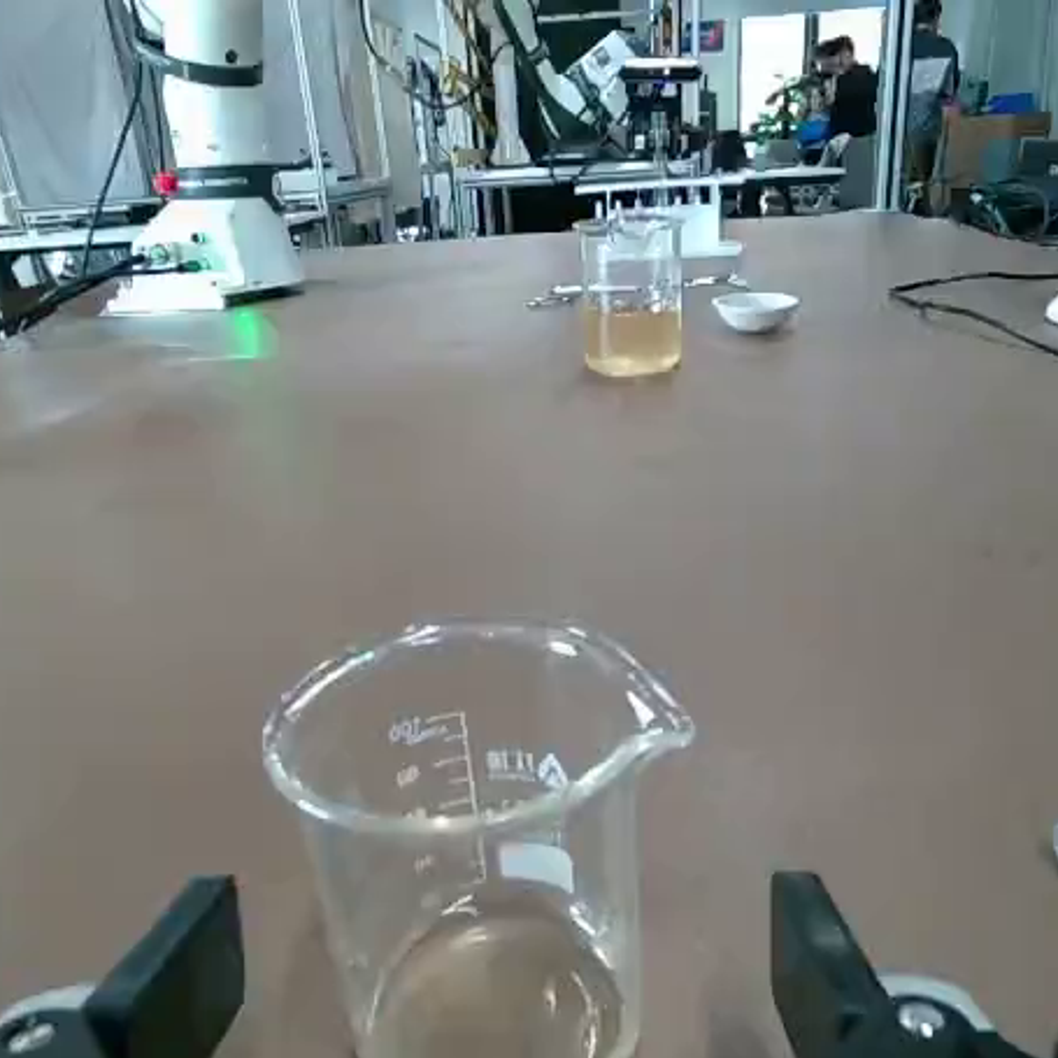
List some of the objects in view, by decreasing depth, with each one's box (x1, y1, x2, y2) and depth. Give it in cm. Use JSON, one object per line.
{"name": "small white bowl", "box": [712, 291, 800, 335], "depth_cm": 71.1}
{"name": "clear glass beaker", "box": [577, 209, 684, 377], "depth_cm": 59.6}

